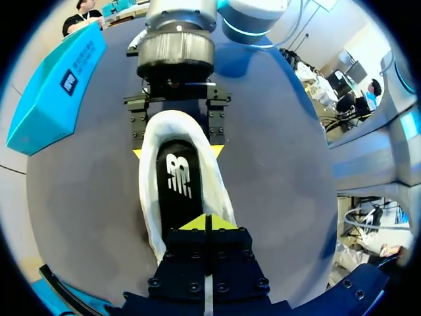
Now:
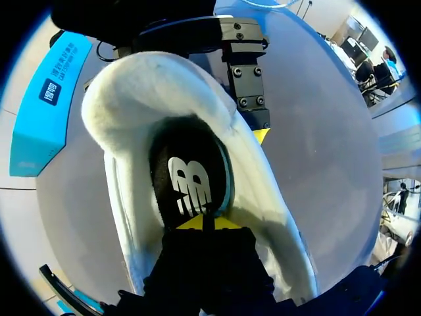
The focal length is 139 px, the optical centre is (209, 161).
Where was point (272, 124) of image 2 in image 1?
[232, 143]
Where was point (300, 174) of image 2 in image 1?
[249, 177]
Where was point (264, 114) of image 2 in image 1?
[222, 137]
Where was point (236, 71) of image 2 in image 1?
[210, 114]
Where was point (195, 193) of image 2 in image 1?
[179, 176]
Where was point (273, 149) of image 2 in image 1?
[230, 160]
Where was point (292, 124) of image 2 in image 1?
[246, 145]
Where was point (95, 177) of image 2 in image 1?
[102, 163]
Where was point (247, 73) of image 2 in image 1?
[216, 115]
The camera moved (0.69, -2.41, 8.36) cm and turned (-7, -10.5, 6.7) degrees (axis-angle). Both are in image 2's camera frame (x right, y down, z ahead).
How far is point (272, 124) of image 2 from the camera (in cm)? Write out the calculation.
Same point in image 1: (232, 143)
Lens distortion: too large to triangulate
Estimated depth ≈ 14.2 cm
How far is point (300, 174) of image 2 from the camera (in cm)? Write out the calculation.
Same point in image 1: (249, 177)
Lens distortion: too large to triangulate
Estimated depth ≈ 13.5 cm
